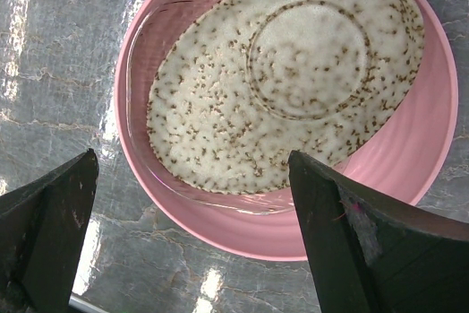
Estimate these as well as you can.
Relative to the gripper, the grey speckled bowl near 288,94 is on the right.
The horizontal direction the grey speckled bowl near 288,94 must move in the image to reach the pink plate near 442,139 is right.
